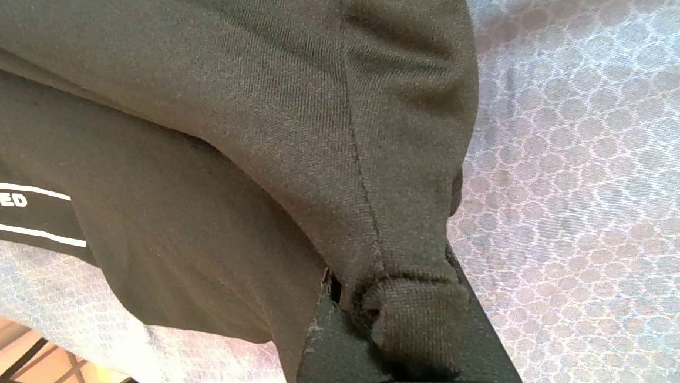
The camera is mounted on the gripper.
What's the range from the camera to the spot at (170, 174)? Round it. 15 centimeters
For the log: distance between the spot at (161, 176) and the spot at (231, 382)? Round it. 16 centimeters
What depth would a depth sensor at the camera report for the spot at (284, 229)? Round it. 14 centimeters
Tell me the distance between the camera and the spot at (161, 176). Round it. 15 centimeters
I'd like the distance from the camera to the spot at (71, 131). Round it. 16 centimeters
For my depth test, please say which of the spot at (495, 36) and the spot at (231, 382) is the farther object. the spot at (231, 382)
